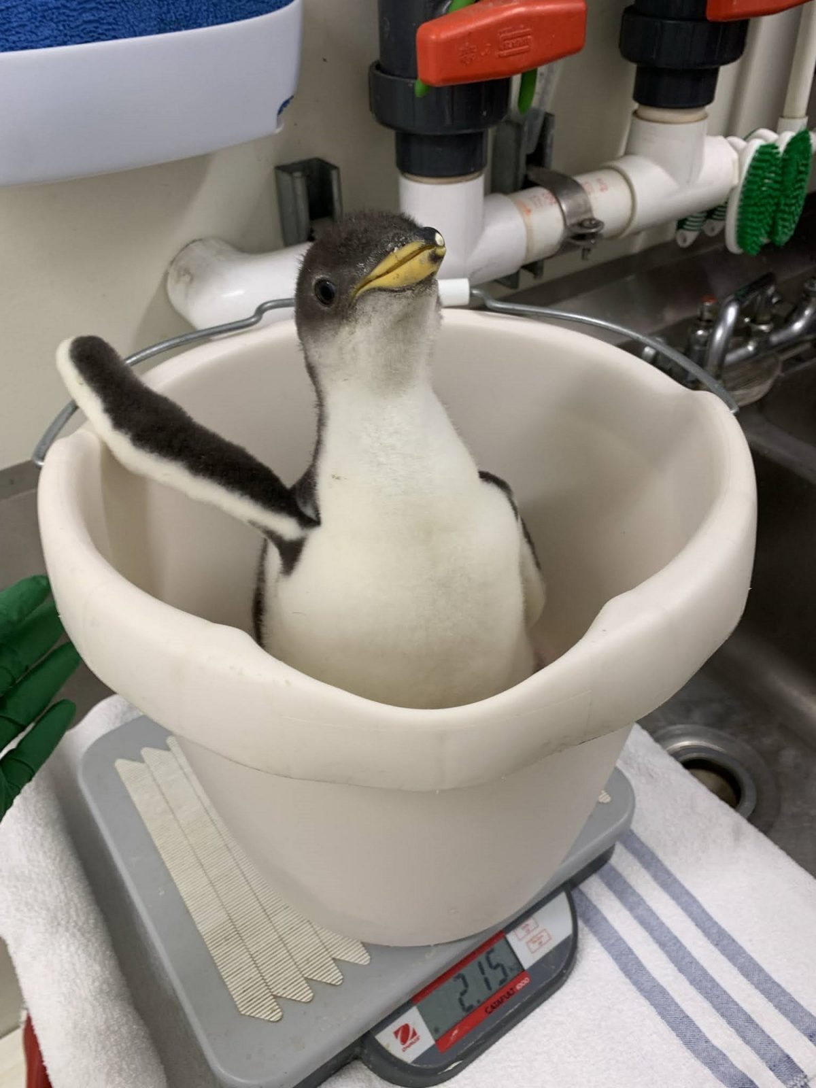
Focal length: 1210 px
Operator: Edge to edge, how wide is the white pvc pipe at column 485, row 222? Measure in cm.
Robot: ~6.7 cm
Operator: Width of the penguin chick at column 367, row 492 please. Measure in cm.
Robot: ~11.4 cm
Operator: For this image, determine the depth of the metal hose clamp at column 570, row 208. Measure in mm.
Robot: ~836 mm
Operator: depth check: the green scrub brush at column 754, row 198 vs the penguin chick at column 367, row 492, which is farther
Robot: the green scrub brush
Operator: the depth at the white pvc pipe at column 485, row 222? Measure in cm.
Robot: ~80.3 cm
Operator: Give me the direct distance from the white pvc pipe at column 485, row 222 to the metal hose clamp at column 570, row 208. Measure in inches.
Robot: ~2.8 in
